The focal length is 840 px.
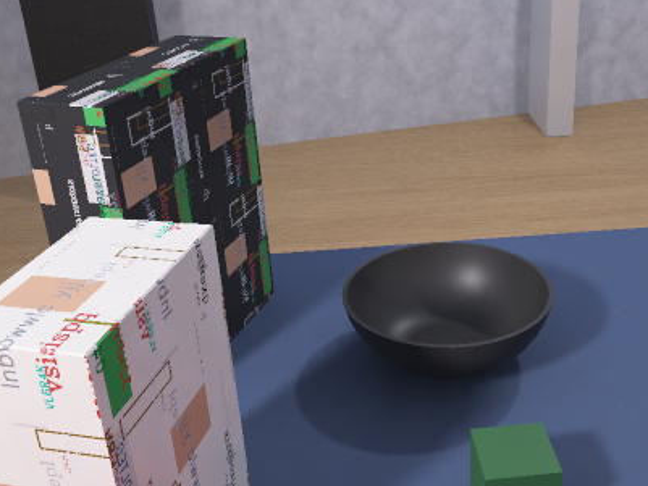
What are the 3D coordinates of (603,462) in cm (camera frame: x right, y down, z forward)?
(15.4, 12.1, 45.6)

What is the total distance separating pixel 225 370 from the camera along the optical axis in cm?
40.2

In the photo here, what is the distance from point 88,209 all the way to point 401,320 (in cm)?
23.0

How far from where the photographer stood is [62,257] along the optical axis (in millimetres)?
358

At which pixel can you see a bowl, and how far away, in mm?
(448, 307), 597 mm

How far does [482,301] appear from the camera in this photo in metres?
0.591

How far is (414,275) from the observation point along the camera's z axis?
603 millimetres

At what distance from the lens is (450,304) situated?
1.962 ft

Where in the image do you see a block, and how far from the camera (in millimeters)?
(514,480), 400 millimeters

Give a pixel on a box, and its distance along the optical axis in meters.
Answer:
(104, 415), 0.303 meters

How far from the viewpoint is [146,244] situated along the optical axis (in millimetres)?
363

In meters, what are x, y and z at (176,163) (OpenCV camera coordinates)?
(-0.088, -0.047, 0.506)

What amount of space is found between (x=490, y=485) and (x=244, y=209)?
0.894 ft

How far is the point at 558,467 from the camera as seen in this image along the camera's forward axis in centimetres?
40.2

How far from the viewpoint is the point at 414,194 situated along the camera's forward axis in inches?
98.24
